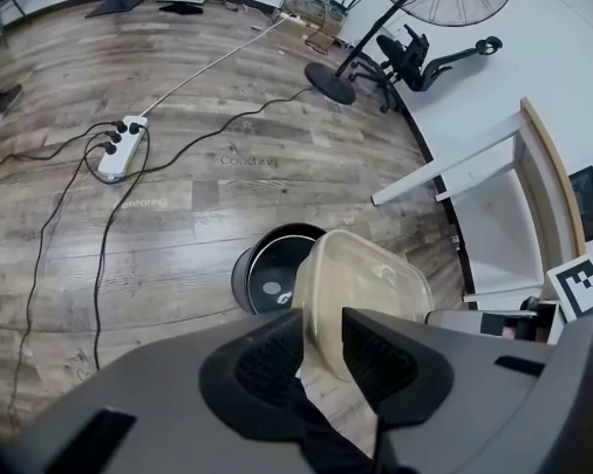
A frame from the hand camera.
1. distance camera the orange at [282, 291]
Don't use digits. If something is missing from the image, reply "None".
None
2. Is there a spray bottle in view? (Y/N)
N
